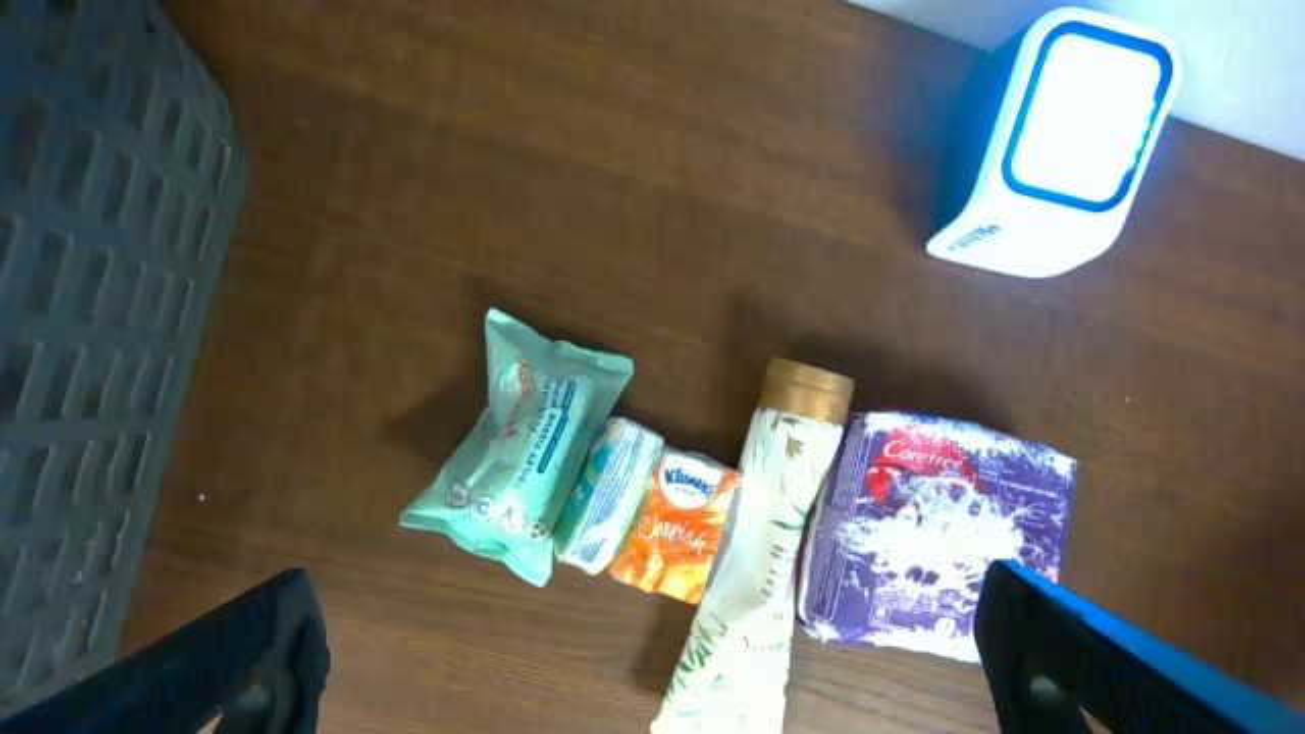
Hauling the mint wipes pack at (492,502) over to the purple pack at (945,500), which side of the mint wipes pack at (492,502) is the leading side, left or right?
right
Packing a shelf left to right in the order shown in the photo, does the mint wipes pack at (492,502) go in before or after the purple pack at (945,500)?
before
